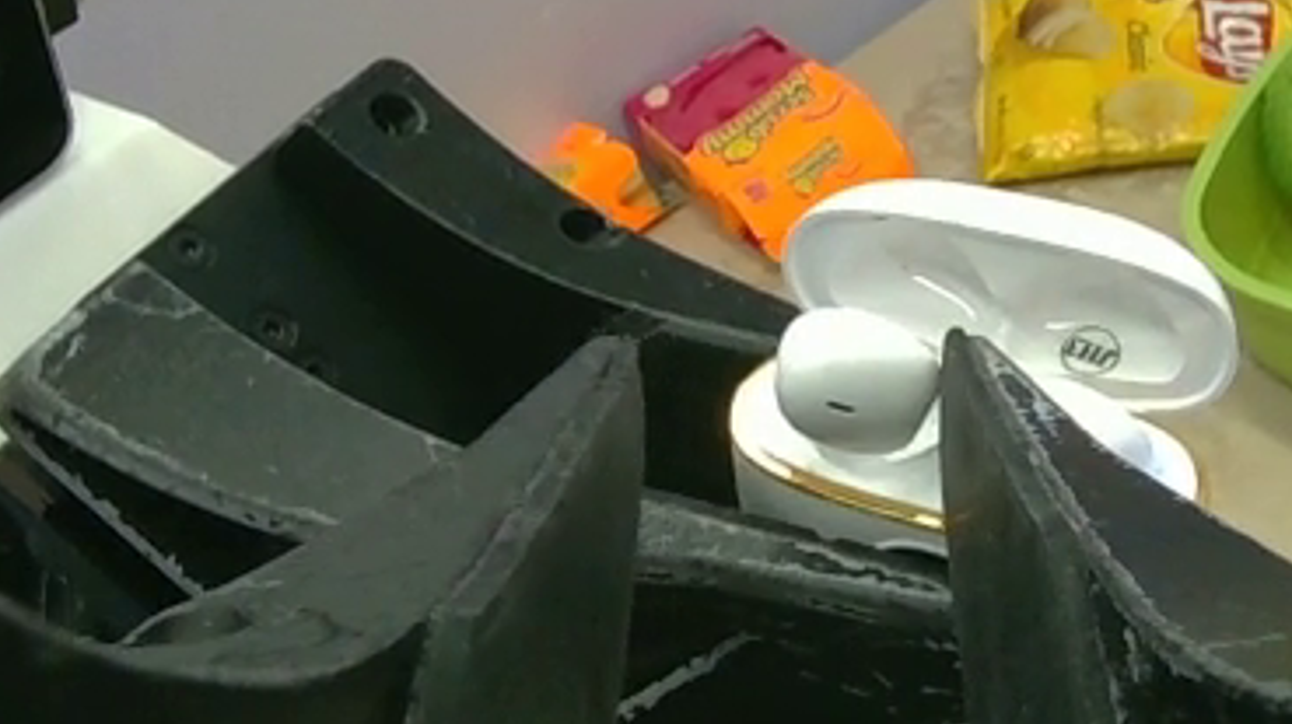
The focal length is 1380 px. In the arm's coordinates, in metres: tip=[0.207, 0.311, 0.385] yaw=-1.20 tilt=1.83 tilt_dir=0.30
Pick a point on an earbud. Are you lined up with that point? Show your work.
Earbud: pixel (856, 372)
Where the gripper would land if it went straight down: (795, 383)
Offset right in the picture ≈ 0.008 m
Offset up in the picture ≈ 0.000 m
Picture right, in the arm's axes = (cos(yaw), sin(yaw)) = (cos(-1.20), sin(-1.20)) = (0.362, -0.932)
Picture up, in the arm's axes = (-sin(yaw), cos(yaw)) = (0.932, 0.362)
Move = offset right × picture right + offset up × picture up = 0.008 × (0.362, -0.932) + 0.000 × (0.932, 0.362) = (0.003, -0.007) m
New position = tip + move = (0.207, 0.311) + (0.003, -0.007) = (0.210, 0.304) m
Distance to move = √(0.003² + (-0.007)²) = 0.008 m
Lined up (within 0.02 m)? 0.008 < 0.02, so yes
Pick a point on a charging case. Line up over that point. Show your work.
Charging case: pixel (1090, 299)
Where the gripper would land if it went straight down: (795, 383)
Offset right in the picture ≈ 0.034 m
Offset up in the picture ≈ 0.004 m
Picture right, in the arm's axes = (cos(yaw), sin(yaw)) = (cos(-1.20), sin(-1.20)) = (0.362, -0.932)
Picture up, in the arm's axes = (-sin(yaw), cos(yaw)) = (0.932, 0.362)
Move = offset right × picture right + offset up × picture up = 0.034 × (0.362, -0.932) + 0.004 × (0.932, 0.362) = (0.016, -0.030) m
New position = tip + move = (0.207, 0.311) + (0.016, -0.030) = (0.223, 0.281) m
Distance to move = √(0.016² + (-0.030)²) = 0.034 m
Lined up already (within 0.02 m)? 0.034 ≥ 0.02, so no
